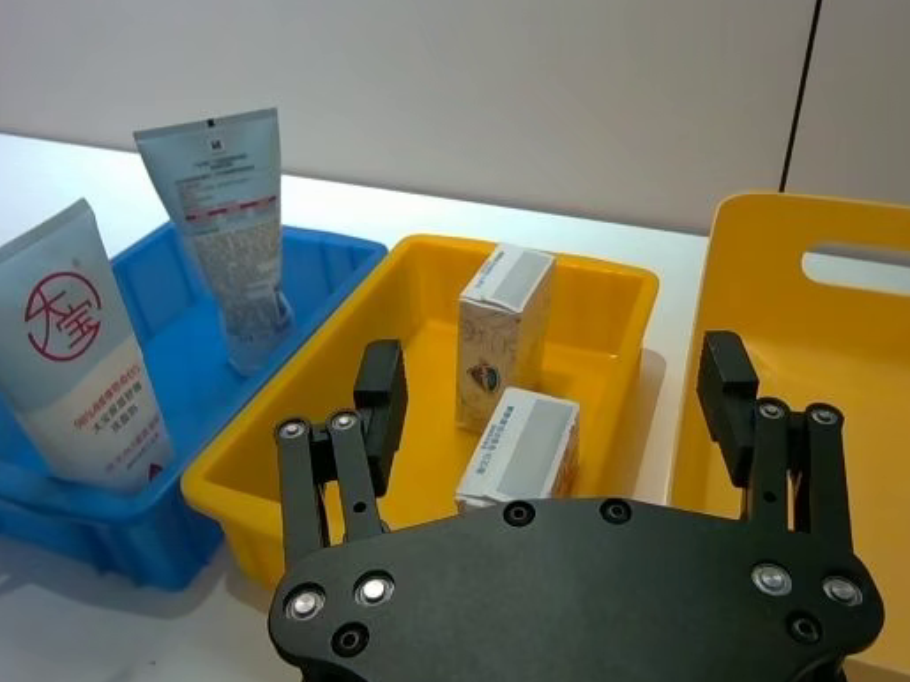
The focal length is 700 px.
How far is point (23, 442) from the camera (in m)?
0.397
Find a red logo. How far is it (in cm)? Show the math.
Position in the image: (60, 313)
Edges: (63, 272), (63, 361)
Apparent size = 361 - 272 = 89 px
Physical size ≈ 3.7 cm
Depth = focal length * physical size / apparent size = 700 * 3.7 / 89 = 29.1 cm
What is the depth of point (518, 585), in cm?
10.9
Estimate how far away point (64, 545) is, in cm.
34.0
